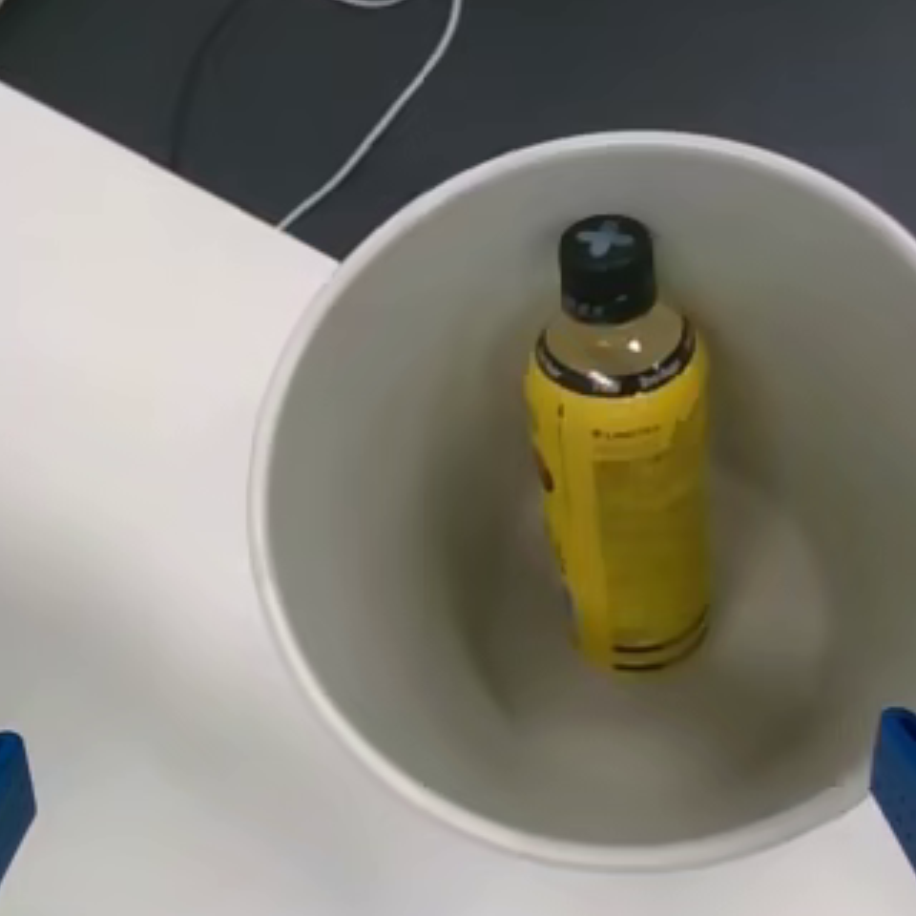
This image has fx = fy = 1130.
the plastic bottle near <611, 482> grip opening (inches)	2.4
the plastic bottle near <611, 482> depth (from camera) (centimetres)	38.8
